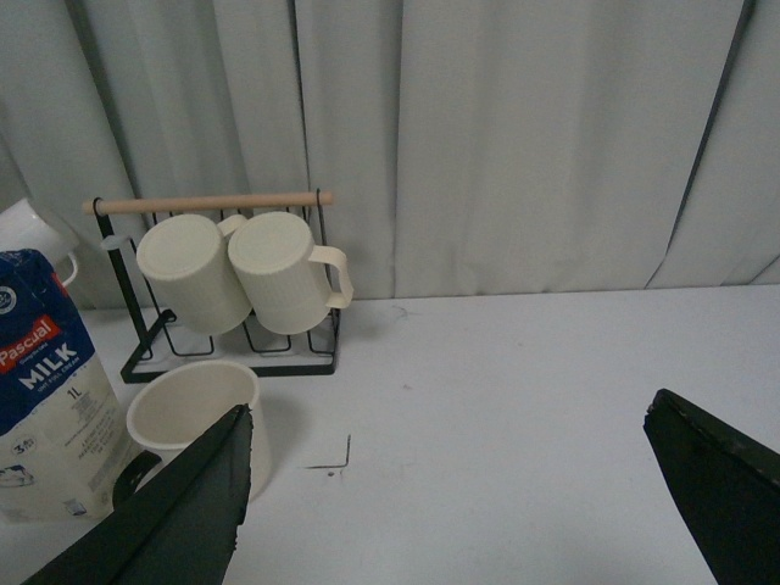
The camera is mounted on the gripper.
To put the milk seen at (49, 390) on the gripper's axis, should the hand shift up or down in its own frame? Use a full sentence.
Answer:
For pointing at the milk seen at (49, 390), the required vertical shift in gripper coordinates is down.
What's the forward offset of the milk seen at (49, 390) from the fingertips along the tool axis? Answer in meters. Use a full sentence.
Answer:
Only counting the approach direction, the milk seen at (49, 390) is forward of the fingertip plane by 0.158 meters.
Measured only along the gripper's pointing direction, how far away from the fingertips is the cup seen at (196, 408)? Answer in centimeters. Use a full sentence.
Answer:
The axial distance from the jaws to the cup seen at (196, 408) is 22.0 centimeters.
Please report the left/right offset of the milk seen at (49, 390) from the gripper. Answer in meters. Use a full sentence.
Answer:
The TCP must translate sideways to align with the milk seen at (49, 390), by 0.225 meters to the left.
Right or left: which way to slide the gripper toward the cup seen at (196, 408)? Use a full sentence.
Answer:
Relative to the gripper, the cup seen at (196, 408) is on the left.
